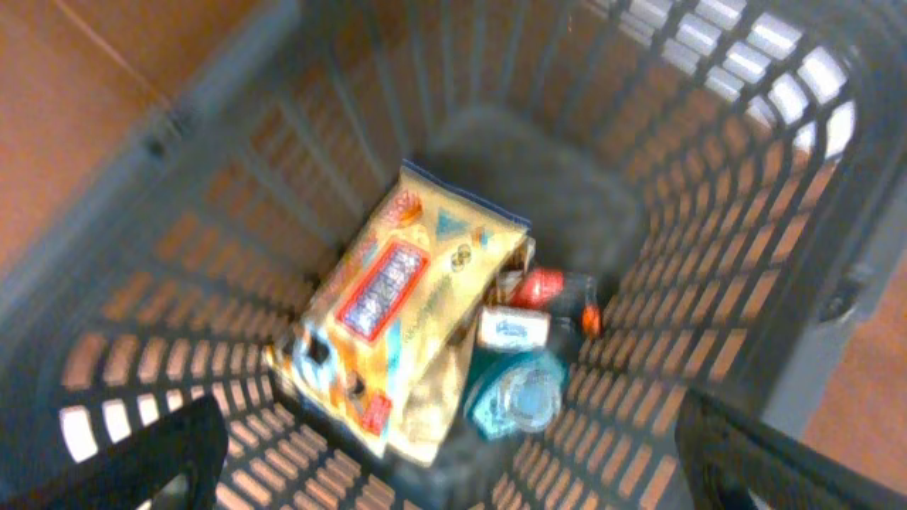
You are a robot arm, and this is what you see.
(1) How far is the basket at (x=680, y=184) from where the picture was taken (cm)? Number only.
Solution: 39.9
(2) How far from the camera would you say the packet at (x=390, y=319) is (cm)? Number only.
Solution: 36.5
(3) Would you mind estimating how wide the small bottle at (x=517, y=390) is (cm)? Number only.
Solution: 8.7
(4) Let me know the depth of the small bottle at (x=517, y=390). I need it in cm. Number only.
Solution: 37.7
